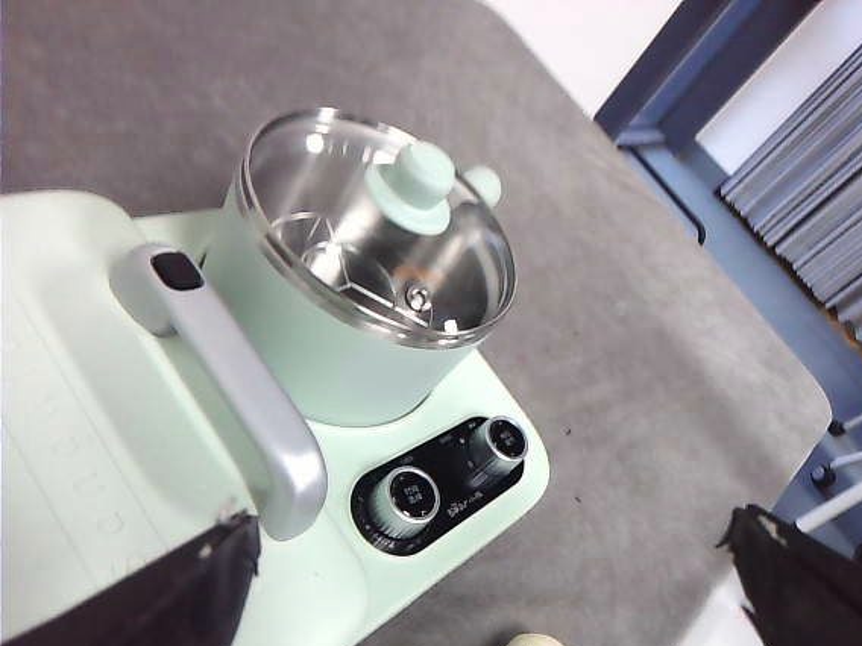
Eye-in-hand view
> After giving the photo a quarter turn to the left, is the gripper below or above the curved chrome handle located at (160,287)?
above
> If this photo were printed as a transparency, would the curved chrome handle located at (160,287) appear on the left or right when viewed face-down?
right
